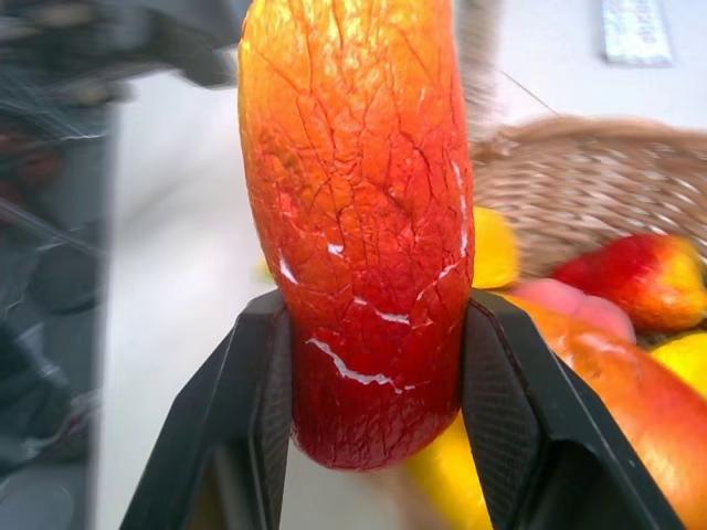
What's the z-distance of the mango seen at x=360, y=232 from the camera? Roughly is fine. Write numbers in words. Three inches.
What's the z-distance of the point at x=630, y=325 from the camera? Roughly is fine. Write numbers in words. Eight inches.
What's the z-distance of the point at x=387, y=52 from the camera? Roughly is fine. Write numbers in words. Three inches.
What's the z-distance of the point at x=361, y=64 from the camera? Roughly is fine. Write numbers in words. Three inches.
